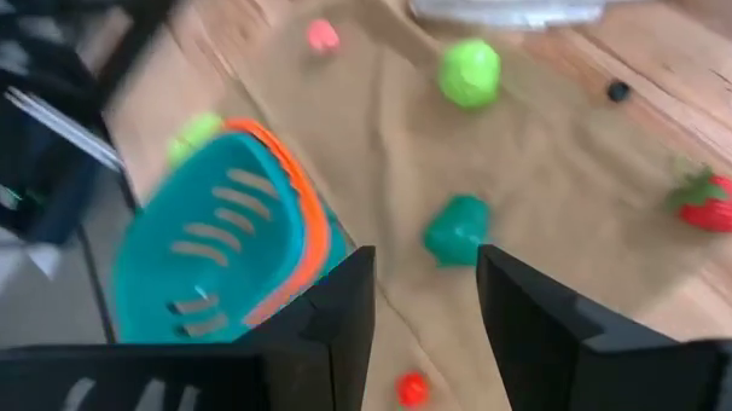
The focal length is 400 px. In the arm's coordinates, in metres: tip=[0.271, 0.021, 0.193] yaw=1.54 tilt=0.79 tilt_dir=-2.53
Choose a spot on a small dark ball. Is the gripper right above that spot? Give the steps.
Small dark ball: at (619, 91)
Spot straight below the gripper: (555, 282)
Error right in the picture: about 0.056 m
Error up in the picture: about 0.130 m
Picture right, in the arm's axes = (cos(yaw), sin(yaw)) = (cos(1.54), sin(1.54)) = (0.031, 1.000)
Picture up, in the arm's axes = (-sin(yaw), cos(yaw)) = (-1.000, 0.031)
Move = error right * picture right + error up * picture up = 0.056 * (0.031, 1.000) + 0.130 * (-1.000, 0.031) = (-0.128, 0.060) m
Goal = tip + move = (0.271, 0.021) + (-0.128, 0.060) = (0.143, 0.081) m
Length of the move = sqrt((-0.128)^2 + 0.060^2) = 0.141 m
Lined up (within 0.02 m)? 0.141 >= 0.02, so no
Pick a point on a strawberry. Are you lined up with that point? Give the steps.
Strawberry: at (707, 201)
Spot straight below the gripper: (555, 282)
Error right in the picture: about 0.090 m
Error up in the picture: about 0.042 m
Picture right, in the arm's axes = (cos(yaw), sin(yaw)) = (cos(1.54), sin(1.54)) = (0.031, 1.000)
Picture up, in the arm's axes = (-sin(yaw), cos(yaw)) = (-1.000, 0.031)
Move = error right * picture right + error up * picture up = 0.090 * (0.031, 1.000) + 0.042 * (-1.000, 0.031) = (-0.039, 0.091) m
Goal = tip + move = (0.271, 0.021) + (-0.039, 0.091) = (0.232, 0.112) m
Length of the move = sqrt((-0.039)^2 + 0.091^2) = 0.099 m
Lined up (within 0.02 m)? 0.099 >= 0.02, so no
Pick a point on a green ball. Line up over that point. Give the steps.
Green ball: at (468, 77)
Spot straight below the gripper: (555, 282)
Error right in the picture: about -0.042 m
Error up in the picture: about 0.151 m
Picture right, in the arm's axes = (cos(yaw), sin(yaw)) = (cos(1.54), sin(1.54)) = (0.031, 1.000)
Picture up, in the arm's axes = (-sin(yaw), cos(yaw)) = (-1.000, 0.031)
Move = error right * picture right + error up * picture up = -0.042 * (0.031, 1.000) + 0.151 * (-1.000, 0.031) = (-0.152, -0.037) m
Goal = tip + move = (0.271, 0.021) + (-0.152, -0.037) = (0.119, -0.016) m
Length of the move = sqrt((-0.152)^2 + (-0.037)^2) = 0.156 m
Lined up to begin with (within 0.02 m)? 0.156 >= 0.02, so no
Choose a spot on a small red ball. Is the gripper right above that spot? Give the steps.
Small red ball: at (412, 385)
Spot straight below the gripper: (555, 282)
Error right in the picture: about -0.107 m
Error up in the picture: about -0.076 m
Picture right, in the arm's axes = (cos(yaw), sin(yaw)) = (cos(1.54), sin(1.54)) = (0.031, 1.000)
Picture up, in the arm's axes = (-sin(yaw), cos(yaw)) = (-1.000, 0.031)
Move = error right * picture right + error up * picture up = -0.107 * (0.031, 1.000) + (-0.076) * (-1.000, 0.031) = (0.073, -0.109) m
Goal = tip + move = (0.271, 0.021) + (0.073, -0.109) = (0.344, -0.088) m
Length of the move = sqrt(0.073^2 + (-0.109)^2) = 0.131 m
Lined up (within 0.02 m)? 0.131 >= 0.02, so no
